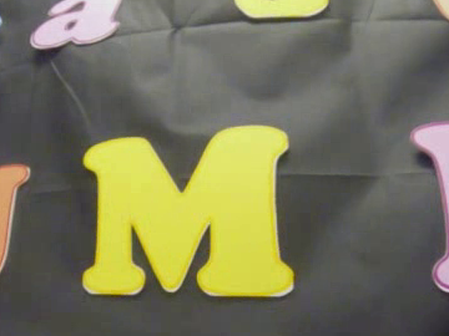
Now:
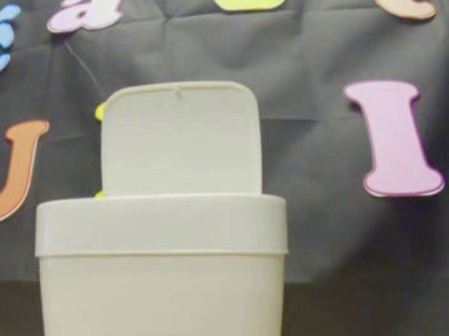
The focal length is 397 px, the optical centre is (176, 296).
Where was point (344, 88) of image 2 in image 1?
[412, 133]
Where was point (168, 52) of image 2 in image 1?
[178, 75]
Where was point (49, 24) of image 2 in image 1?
[33, 37]
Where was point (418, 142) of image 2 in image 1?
out of view
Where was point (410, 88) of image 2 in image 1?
out of view
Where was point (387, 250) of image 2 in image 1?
out of view
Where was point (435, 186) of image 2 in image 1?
out of view
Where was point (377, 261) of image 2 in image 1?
out of view
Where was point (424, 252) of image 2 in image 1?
out of view
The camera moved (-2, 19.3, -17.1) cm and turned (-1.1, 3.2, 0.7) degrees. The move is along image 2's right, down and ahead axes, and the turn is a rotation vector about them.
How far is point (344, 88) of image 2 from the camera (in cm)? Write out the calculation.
Match in image 1: (412, 133)
Lens distortion: too large to triangulate
Depth by eye ≈ 68.5 cm
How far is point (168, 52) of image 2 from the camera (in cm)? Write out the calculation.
Match in image 1: (178, 75)
Lens distortion: too large to triangulate
Depth by eye ≈ 80.3 cm
